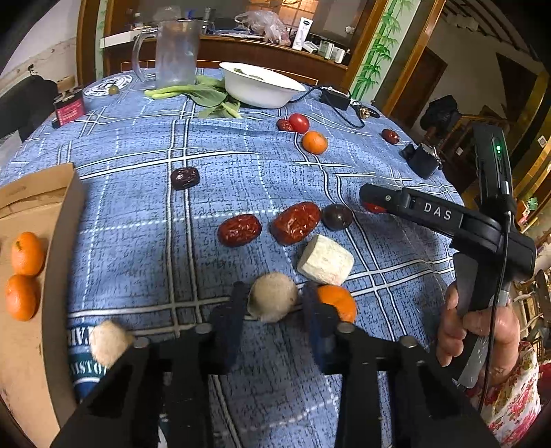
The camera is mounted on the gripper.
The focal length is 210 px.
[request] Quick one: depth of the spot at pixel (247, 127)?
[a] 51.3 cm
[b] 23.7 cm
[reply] b
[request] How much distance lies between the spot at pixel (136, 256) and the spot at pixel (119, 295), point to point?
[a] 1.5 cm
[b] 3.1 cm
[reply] b
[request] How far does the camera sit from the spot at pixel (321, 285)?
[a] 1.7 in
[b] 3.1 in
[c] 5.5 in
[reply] c
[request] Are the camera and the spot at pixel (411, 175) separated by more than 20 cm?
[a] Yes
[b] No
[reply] a
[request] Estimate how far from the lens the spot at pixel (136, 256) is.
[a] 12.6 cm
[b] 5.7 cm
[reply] a
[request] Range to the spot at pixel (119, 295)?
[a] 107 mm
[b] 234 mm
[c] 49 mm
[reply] a
